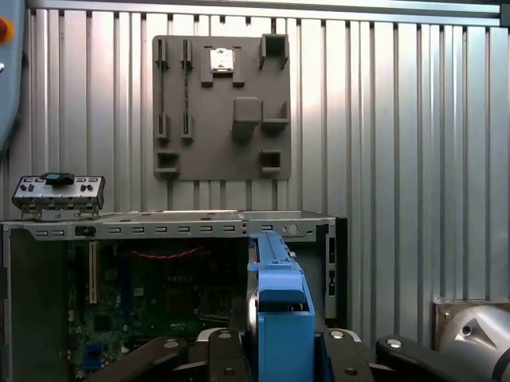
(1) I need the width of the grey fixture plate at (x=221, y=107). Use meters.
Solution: 0.204 m
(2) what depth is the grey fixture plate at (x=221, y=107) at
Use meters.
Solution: 0.474 m
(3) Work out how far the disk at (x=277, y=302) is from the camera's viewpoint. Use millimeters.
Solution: 115 mm
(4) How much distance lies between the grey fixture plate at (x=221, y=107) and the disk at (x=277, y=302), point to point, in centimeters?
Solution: 40.1 cm
